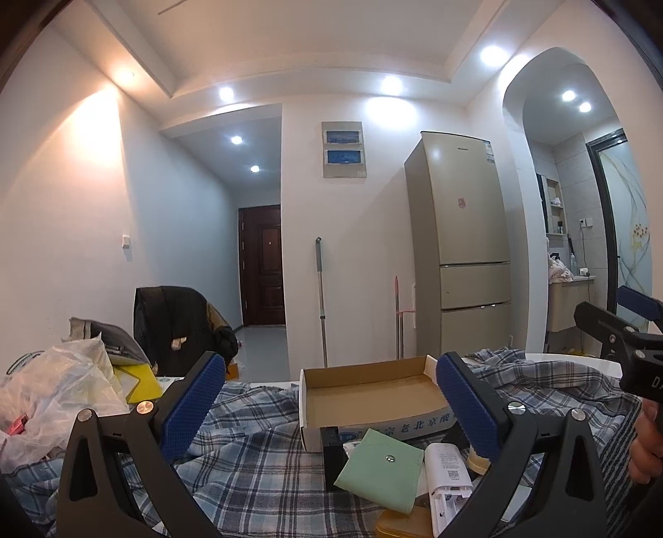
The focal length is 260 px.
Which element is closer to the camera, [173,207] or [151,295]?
[151,295]

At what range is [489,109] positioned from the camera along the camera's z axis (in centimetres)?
143.0

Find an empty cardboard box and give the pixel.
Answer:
(373,393)

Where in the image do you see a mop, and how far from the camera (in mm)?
(321, 298), 1757 mm

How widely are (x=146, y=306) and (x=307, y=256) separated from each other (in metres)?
1.11

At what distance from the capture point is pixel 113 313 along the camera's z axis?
132.1 cm

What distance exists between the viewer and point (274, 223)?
4.32m

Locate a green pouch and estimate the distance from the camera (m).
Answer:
(379,470), 0.175 m

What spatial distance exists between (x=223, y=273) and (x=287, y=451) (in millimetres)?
3748

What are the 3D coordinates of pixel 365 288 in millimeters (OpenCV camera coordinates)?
(241, 62, 1768)

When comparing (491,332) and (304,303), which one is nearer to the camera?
(491,332)

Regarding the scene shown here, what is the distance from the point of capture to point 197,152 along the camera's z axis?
2487 mm

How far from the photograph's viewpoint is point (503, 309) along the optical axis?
130.0cm

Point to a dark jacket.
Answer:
(174, 323)

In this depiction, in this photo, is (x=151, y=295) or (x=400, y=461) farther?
(x=151, y=295)

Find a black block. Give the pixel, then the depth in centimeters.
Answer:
(334, 459), 19.0 centimeters

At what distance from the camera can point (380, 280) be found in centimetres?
176.8

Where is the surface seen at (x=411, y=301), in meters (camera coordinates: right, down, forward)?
(0.579, 0.159, 1.765)

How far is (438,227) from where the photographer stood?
4.230 feet

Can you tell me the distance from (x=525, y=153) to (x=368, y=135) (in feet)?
4.17

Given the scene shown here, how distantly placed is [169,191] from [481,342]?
296.0 cm

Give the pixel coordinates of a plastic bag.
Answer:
[54,389]

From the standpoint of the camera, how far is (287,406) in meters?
0.36
